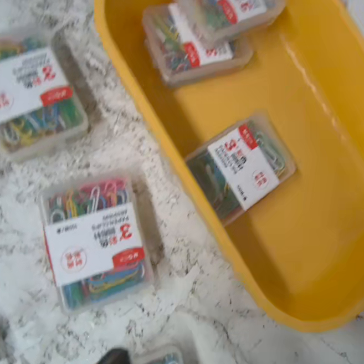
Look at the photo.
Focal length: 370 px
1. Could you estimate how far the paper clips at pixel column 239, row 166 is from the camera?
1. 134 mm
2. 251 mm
2.
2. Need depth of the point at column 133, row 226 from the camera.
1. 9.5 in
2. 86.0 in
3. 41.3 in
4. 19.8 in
1.
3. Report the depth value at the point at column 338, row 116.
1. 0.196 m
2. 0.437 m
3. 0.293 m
3.
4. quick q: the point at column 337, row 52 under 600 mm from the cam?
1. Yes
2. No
1.
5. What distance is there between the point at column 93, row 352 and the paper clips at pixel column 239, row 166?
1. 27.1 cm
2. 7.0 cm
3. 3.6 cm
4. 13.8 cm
4.
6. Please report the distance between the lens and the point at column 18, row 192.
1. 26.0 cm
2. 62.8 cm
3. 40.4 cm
1.
